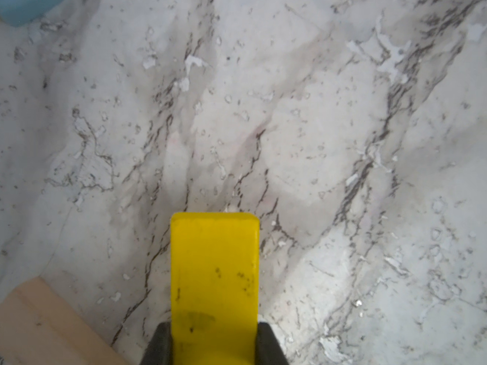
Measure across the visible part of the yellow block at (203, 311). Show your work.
Physical size ≈ 2.7 cm
Edge pixels: (172, 311), (257, 311)
Apparent size = 257 - 172 = 85 px
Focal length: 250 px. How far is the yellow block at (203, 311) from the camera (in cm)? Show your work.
Depth = focal length × physical size / apparent size = 250 × 2.7 / 85 = 7.9 cm
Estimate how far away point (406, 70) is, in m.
0.115
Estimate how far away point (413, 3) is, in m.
0.114
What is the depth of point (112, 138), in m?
0.116
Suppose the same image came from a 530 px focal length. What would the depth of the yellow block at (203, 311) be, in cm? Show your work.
Depth = focal length × physical size / apparent size = 530 × 2.7 / 85 = 16.8 cm
